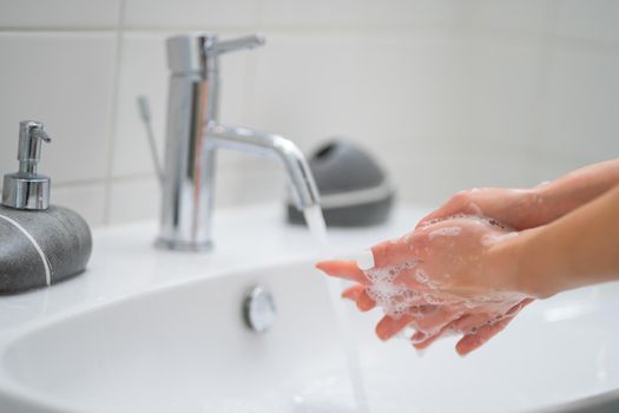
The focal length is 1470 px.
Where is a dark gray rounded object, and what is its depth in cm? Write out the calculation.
Position in the image: (348, 187)
Edge pixels: (314, 153), (383, 221)
Span in the image = sqrt((383 - 314)**2 + (221 - 153)**2) = 97 px
True span ~ 9.5 cm
Distance = focal length * true span / span in the image = 1470 * 9.5 / 97 = 144.0 cm
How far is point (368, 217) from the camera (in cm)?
145.8
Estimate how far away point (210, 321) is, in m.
1.229
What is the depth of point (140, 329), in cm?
115.7
